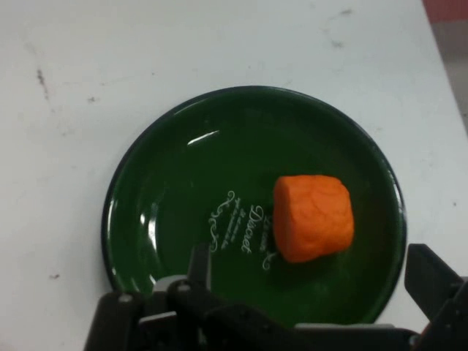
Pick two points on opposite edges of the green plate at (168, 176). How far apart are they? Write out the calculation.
Real size ~ 22.1 cm
Edges: (115, 172), (406, 232)
Size in the image = sqrt((406 - 115)**2 + (232 - 172)**2) = 297 px
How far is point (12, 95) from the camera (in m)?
0.42
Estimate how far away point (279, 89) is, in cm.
37.8
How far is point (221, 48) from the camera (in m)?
0.43
